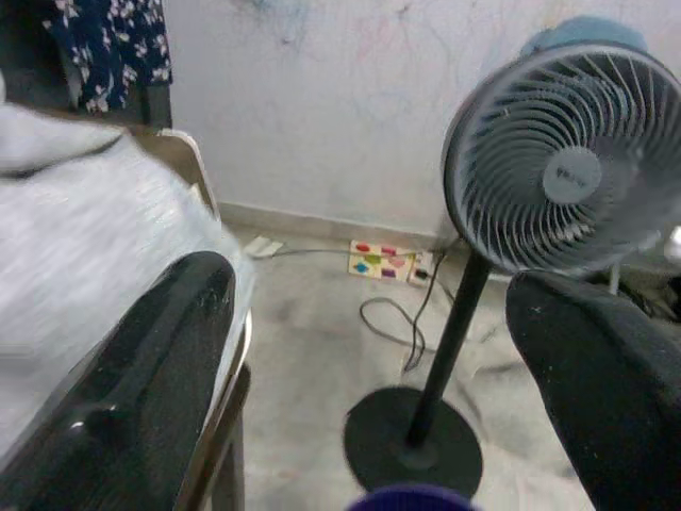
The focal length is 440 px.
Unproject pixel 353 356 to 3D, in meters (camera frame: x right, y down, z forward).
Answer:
(0.030, 0.246, 1.047)

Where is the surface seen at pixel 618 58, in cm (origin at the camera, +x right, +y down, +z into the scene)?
(27.6, -19.5, 42.8)

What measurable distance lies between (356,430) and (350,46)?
3.183 feet

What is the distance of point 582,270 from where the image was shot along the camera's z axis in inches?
19.77

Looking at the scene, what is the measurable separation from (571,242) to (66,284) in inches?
19.85

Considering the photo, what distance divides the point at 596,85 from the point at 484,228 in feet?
0.601

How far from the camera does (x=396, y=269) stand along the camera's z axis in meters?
1.358

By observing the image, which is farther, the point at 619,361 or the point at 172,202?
the point at 172,202

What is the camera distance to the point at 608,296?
0.258 ft

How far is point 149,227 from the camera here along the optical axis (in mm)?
205

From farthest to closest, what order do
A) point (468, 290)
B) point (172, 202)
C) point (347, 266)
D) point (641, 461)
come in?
point (347, 266) → point (468, 290) → point (172, 202) → point (641, 461)

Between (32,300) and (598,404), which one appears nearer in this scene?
(598,404)

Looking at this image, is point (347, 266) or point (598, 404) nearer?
point (598, 404)

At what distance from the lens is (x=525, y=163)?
47.6cm

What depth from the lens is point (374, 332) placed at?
1.126m

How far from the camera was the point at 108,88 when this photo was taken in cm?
78.2

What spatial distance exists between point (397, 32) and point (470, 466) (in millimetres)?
1063

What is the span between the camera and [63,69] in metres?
0.767

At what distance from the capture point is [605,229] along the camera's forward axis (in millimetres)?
492

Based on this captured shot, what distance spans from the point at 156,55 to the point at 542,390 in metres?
1.123

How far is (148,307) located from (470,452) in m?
0.935

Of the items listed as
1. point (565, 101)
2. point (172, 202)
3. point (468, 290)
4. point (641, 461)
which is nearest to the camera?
point (641, 461)

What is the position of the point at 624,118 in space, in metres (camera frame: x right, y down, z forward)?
(0.297, -0.142, 0.451)
